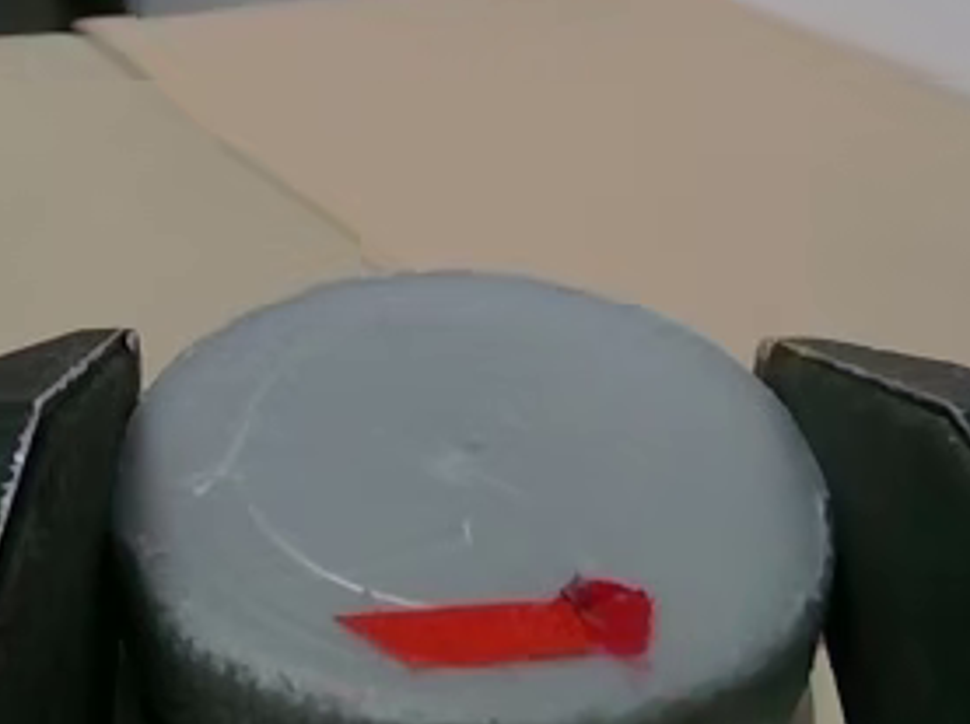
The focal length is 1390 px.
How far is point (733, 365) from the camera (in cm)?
9.7
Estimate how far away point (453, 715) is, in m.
0.070
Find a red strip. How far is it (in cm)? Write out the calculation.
Pixel: (597, 617)
Endpoints: (359, 636), (653, 614)
Size in pixels = √((653 − 359)² + (636 − 614)²) = 295 px
Real size ≈ 1.6 cm
Distance = focal length × real size / size in pixels = 1390 × 1.6 / 295 = 7.5 cm
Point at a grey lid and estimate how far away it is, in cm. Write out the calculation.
Pixel: (442, 438)
Endpoints: (124, 561), (828, 561)
Size in pixels = 828 − 124 = 704 px
Real size ≈ 4.1 cm
Distance = focal length × real size / size in pixels = 1390 × 4.1 / 704 = 8.1 cm
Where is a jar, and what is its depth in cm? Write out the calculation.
Pixel: (474, 543)
Endpoints: (131, 643), (806, 676)
Size in pixels = √((806 − 131)² + (676 − 643)²) = 676 px
Real size ≈ 3.8 cm
Distance = focal length × real size / size in pixels = 1390 × 3.8 / 676 = 7.8 cm
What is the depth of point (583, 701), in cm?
7.2
